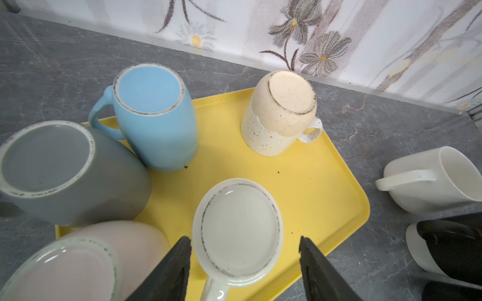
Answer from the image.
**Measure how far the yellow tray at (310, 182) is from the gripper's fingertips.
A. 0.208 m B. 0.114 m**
A.

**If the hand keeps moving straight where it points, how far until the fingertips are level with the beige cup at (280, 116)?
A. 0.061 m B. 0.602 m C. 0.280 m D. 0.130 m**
D.

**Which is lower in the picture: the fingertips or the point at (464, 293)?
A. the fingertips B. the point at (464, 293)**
B.

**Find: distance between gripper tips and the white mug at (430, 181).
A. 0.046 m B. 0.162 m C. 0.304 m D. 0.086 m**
C.

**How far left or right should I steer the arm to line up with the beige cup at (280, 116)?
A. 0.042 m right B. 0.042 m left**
A.

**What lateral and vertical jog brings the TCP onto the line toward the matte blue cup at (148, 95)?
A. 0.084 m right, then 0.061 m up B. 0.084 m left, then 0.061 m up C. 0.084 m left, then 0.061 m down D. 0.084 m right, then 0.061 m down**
B.

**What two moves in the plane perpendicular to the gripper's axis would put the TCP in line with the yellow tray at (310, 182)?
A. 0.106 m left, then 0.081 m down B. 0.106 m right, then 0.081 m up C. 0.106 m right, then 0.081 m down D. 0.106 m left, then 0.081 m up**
C.

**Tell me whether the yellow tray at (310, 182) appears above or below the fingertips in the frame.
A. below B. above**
B.

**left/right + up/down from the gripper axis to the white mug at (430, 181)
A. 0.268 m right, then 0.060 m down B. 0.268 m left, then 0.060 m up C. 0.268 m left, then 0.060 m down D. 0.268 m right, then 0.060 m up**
A.

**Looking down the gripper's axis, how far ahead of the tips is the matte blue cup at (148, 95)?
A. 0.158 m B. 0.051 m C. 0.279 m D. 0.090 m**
D.

